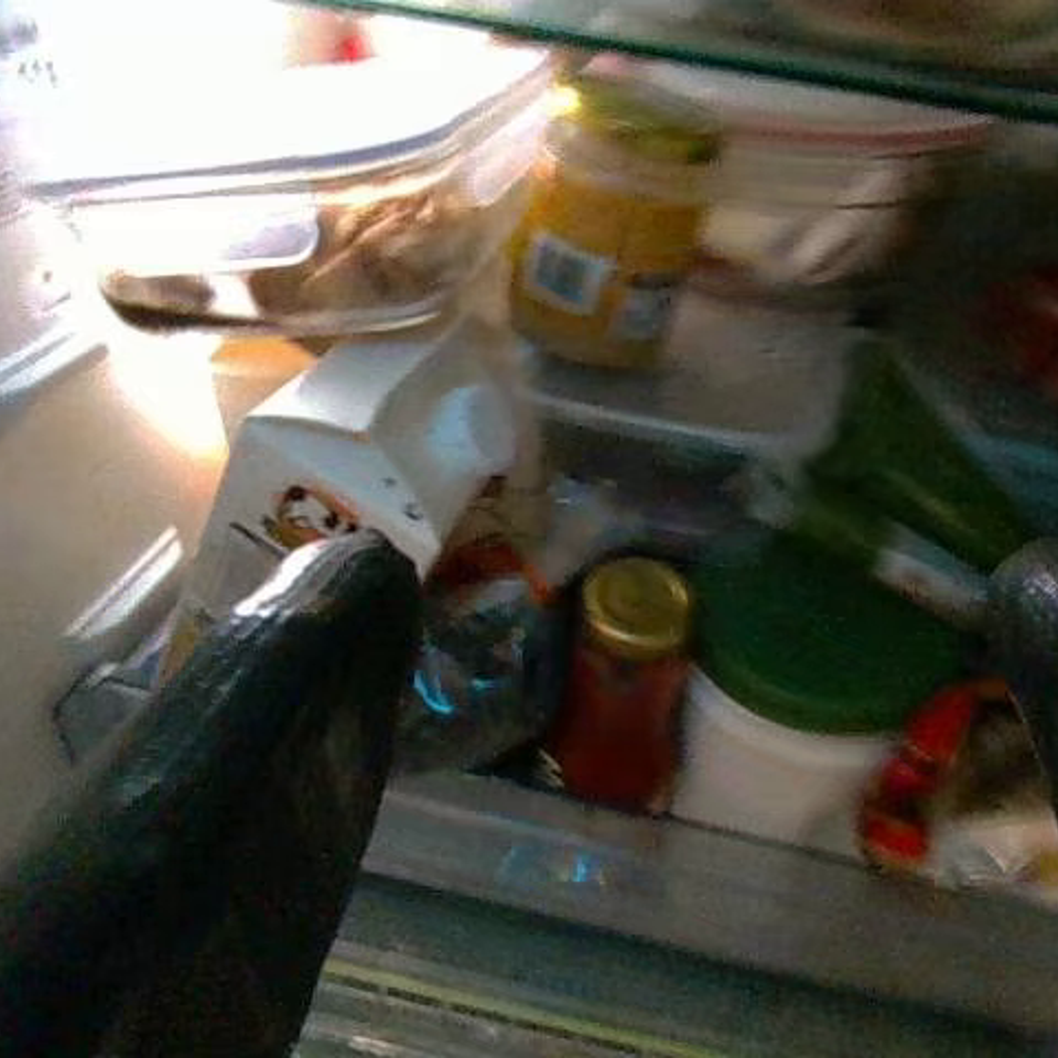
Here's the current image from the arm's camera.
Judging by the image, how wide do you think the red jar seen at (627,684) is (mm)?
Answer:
40 mm
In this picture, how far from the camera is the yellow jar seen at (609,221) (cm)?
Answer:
29.8 cm
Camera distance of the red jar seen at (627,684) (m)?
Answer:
0.302 m
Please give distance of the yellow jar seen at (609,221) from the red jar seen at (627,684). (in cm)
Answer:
15.5 cm
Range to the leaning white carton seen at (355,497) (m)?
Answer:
0.262 m
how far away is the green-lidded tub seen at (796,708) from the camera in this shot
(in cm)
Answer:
29.6 cm
